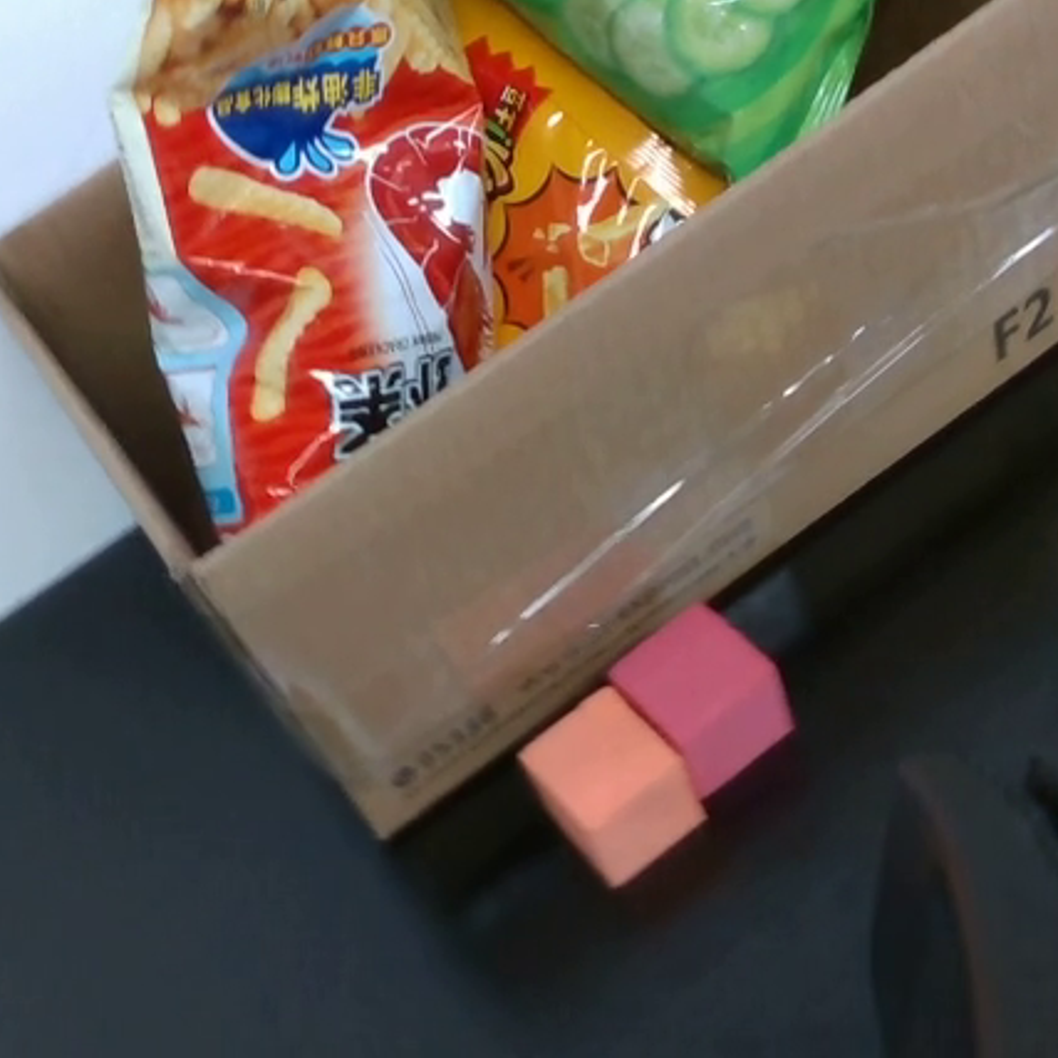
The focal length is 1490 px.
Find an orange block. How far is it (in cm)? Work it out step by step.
Pixel: (613, 784)
Opposite edges: (563, 720), (665, 851)
Span in the image = √((665 - 563)² + (851 - 720)²) = 166 px
Physical span ≈ 5.0 cm
Depth = focal length · physical span / span in the image = 1490 · 5.0 / 166 = 44.9 cm
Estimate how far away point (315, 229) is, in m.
0.427
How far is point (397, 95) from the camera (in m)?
0.444
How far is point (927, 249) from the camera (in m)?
0.469
